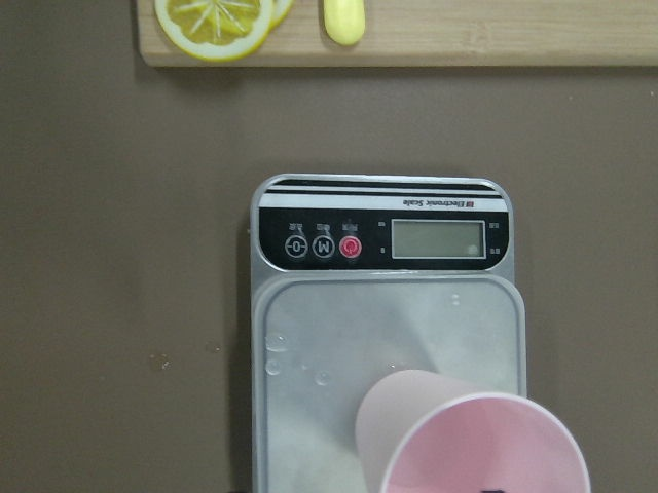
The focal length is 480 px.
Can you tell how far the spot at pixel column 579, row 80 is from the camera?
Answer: 304 millimetres.
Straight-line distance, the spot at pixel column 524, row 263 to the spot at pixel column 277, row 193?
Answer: 160 millimetres.
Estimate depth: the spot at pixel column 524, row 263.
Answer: 296 millimetres.
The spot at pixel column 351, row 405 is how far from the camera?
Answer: 239 millimetres.
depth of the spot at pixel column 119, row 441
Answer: 258 millimetres.
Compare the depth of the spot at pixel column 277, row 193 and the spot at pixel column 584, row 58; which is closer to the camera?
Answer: The spot at pixel column 277, row 193.
